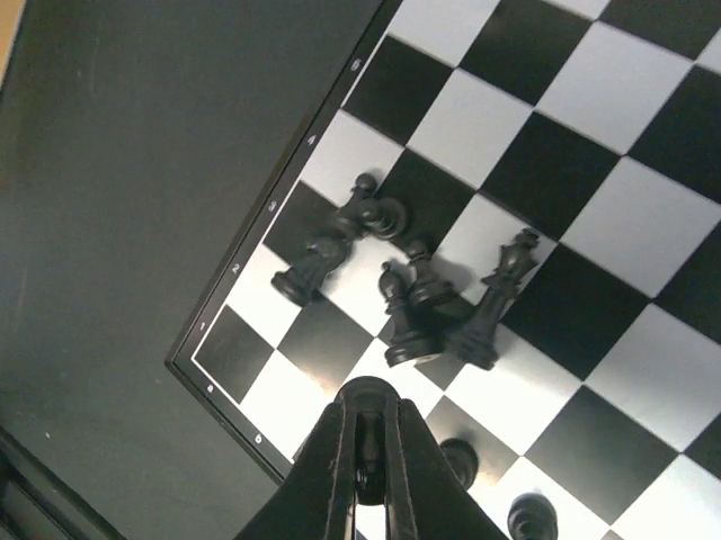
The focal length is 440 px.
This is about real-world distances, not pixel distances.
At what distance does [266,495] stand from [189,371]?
6.7 cm

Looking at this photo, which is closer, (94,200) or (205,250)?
(205,250)

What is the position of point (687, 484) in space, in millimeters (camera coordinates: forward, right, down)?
(127, 97, 62)

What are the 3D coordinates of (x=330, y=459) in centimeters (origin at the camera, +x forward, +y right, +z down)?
(6.5, -0.4, 2.8)

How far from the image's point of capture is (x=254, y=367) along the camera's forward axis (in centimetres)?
18.6

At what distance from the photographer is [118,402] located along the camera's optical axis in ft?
0.783

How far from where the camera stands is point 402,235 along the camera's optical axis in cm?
16.2

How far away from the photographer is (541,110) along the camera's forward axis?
14.4 centimetres

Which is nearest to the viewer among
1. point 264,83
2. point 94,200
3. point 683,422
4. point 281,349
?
point 683,422

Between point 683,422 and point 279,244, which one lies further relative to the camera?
point 279,244

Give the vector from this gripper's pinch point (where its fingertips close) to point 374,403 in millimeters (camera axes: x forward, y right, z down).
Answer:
(-5, 1, -6)

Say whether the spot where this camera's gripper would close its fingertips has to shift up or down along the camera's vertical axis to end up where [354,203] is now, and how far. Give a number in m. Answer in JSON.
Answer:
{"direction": "up", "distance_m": 0.058}

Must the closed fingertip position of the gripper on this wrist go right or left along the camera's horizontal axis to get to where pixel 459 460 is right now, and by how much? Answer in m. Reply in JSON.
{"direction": "right", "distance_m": 0.032}

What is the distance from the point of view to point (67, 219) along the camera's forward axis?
0.848 feet

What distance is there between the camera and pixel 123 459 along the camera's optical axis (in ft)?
0.777

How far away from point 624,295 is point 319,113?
0.128 m

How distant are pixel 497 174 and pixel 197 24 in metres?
0.174

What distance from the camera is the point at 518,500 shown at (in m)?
0.144

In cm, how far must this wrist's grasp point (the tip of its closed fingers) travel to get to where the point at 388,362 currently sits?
5.3

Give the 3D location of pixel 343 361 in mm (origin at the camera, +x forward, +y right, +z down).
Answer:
(170, -5, 35)

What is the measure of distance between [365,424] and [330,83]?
13.7cm

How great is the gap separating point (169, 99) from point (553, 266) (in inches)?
7.98

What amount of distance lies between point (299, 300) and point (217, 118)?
0.111 metres

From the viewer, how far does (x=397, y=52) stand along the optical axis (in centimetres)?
16.4

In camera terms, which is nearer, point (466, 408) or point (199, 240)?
point (466, 408)

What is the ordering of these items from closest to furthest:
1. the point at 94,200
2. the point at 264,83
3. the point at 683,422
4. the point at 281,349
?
the point at 683,422, the point at 281,349, the point at 264,83, the point at 94,200

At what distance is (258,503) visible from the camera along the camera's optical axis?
7.95 inches
